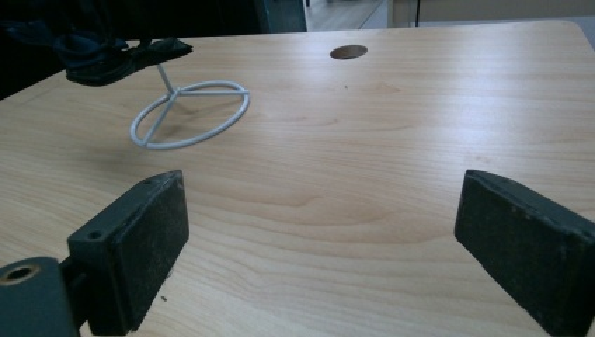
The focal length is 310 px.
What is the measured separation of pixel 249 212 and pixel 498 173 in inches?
6.80

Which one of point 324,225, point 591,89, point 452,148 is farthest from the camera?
point 591,89

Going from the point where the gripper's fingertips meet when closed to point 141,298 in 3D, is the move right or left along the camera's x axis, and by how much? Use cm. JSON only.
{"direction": "left", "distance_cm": 4.4}

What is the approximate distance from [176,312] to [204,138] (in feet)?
0.557

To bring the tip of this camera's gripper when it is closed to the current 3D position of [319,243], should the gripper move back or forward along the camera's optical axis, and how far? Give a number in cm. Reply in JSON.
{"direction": "forward", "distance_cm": 7.5}

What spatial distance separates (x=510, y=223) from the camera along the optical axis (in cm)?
7.5

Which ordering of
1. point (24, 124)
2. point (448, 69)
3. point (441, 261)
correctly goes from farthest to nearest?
point (24, 124) → point (448, 69) → point (441, 261)

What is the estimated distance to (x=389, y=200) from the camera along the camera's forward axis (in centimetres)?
20.4

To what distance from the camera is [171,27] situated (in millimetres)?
1357

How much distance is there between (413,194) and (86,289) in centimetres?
18.6

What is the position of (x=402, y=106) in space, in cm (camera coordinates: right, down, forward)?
(9.8, -5.8, 28.3)

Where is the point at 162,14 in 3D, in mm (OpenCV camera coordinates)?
(-588, -670, 1323)

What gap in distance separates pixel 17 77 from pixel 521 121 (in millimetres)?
1277

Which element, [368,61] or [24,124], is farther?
[24,124]

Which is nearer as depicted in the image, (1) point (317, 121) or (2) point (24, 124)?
(1) point (317, 121)

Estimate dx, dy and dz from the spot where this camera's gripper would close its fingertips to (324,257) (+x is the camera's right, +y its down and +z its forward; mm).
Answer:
(8, 46, 68)

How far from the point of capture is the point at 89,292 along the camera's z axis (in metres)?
0.061

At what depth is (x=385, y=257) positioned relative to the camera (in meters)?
0.173

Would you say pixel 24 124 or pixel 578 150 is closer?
pixel 578 150

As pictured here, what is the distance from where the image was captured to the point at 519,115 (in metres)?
0.244

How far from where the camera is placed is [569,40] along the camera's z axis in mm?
321

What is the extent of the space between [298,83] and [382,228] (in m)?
0.223

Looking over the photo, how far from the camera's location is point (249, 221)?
0.211 meters

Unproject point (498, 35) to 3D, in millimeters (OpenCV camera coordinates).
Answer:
(239, -157, 358)

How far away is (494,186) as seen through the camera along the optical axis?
82 mm

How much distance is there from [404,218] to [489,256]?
10.8cm

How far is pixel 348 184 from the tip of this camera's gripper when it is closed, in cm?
11.2
